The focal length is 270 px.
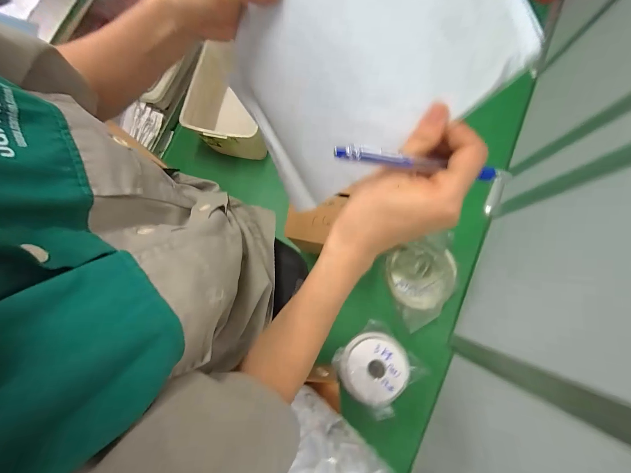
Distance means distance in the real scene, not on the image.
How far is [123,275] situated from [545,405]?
4.181 ft

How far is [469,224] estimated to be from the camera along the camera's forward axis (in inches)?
52.48

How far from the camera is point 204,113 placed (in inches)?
53.03

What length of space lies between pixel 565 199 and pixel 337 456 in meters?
1.232

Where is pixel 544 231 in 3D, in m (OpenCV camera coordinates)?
(0.897, -0.020, 1.048)

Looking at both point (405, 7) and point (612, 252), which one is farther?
point (612, 252)

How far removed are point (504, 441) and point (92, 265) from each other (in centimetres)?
124.9

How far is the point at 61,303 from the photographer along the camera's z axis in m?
0.159

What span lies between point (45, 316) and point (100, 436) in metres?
0.073

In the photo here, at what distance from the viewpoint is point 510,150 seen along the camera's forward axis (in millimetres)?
2137

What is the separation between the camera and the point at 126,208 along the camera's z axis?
25.4cm

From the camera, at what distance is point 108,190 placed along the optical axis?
228mm

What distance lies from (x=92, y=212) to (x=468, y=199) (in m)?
1.445

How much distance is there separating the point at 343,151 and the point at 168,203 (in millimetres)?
219

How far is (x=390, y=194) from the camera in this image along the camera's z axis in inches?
7.60

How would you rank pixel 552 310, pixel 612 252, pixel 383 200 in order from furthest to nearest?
pixel 552 310 > pixel 612 252 > pixel 383 200

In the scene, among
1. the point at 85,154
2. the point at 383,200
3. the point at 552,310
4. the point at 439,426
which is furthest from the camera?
the point at 439,426

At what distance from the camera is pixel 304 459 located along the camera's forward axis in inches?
33.63

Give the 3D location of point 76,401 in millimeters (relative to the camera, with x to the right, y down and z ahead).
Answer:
(-123, 85, 137)

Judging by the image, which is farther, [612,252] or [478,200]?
[478,200]

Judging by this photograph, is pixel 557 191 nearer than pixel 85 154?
No

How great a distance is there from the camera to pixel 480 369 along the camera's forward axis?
1.134 meters

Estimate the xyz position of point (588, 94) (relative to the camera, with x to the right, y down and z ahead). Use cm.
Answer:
(170.2, -88.7, 167.2)
